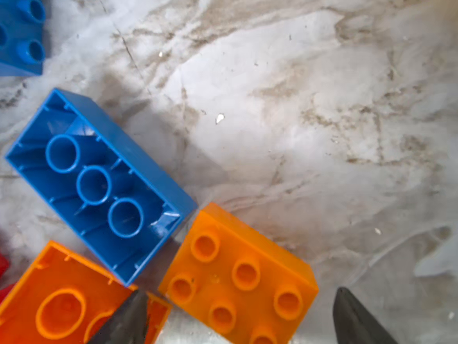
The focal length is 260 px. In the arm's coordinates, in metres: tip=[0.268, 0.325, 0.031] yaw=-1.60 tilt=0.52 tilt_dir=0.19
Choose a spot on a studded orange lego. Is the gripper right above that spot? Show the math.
Studded orange lego: at (239, 285)
Spot straight below the gripper: (242, 304)
Gap right in the image ~ 0.001 m
Gap up in the image ~ 0.010 m
Image right, in the arm's axes = (cos(yaw), sin(yaw)) = (cos(-1.60), sin(-1.60)) = (-0.029, -1.000)
Image up, in the arm's axes = (-sin(yaw), cos(yaw)) = (1.000, -0.029)
Move = gap right * image right + gap up * image up = 0.001 * (-0.029, -1.000) + 0.010 * (1.000, -0.029) = (0.010, -0.001) m
New position = tip + move = (0.268, 0.325) + (0.010, -0.001) = (0.278, 0.324) m
Distance to move = sqrt(0.010**2 + (-0.001)**2) = 0.010 m
Lined up (within 0.02 m)? 0.010 < 0.02, so yes
